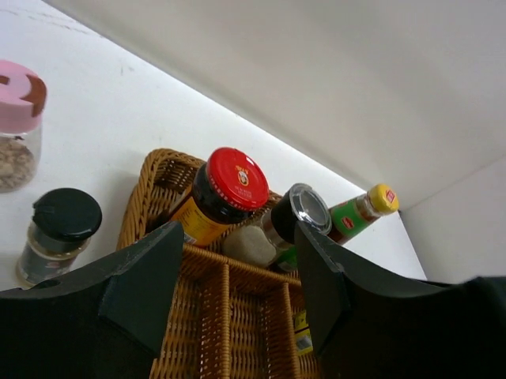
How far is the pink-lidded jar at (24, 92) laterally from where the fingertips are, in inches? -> Left 6.4 in
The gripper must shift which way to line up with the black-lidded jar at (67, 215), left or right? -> Left
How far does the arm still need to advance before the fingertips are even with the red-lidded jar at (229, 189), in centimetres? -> 8.5 cm
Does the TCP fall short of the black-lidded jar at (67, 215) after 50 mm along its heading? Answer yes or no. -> No
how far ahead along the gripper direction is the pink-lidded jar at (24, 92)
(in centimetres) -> 12.3 cm
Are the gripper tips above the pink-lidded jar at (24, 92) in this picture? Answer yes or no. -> No
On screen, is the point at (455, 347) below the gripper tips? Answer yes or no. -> Yes
